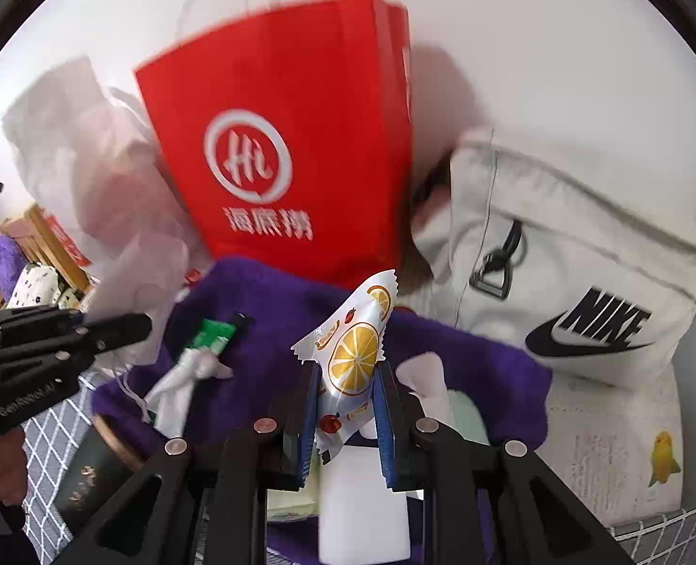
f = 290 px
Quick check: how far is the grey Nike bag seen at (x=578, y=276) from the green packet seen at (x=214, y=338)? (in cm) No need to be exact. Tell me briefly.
Close to 33 cm.
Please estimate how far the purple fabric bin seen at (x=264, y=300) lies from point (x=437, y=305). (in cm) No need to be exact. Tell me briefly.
Just about 18 cm.
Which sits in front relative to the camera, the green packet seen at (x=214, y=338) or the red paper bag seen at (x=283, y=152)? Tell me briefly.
The red paper bag.
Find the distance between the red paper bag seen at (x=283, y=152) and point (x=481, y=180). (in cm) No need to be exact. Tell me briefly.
Estimated: 15 cm.
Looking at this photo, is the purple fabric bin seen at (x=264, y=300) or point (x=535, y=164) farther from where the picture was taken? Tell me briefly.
Probably the purple fabric bin seen at (x=264, y=300).
